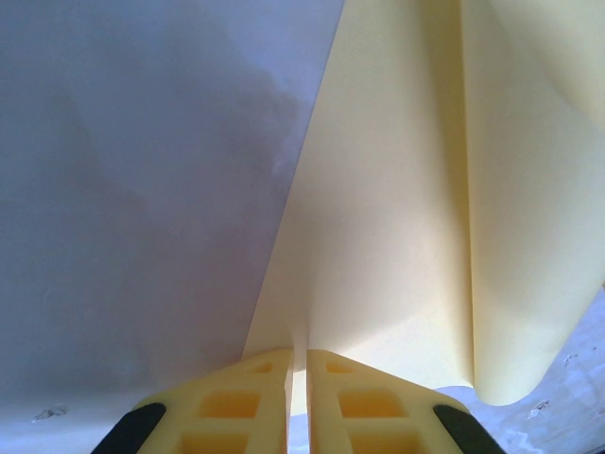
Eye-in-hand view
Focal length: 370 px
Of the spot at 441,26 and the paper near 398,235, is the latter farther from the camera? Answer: Yes.
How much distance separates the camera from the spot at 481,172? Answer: 7.6 cm.
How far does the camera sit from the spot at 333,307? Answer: 8.8 cm.
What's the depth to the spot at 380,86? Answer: 6.3 cm.
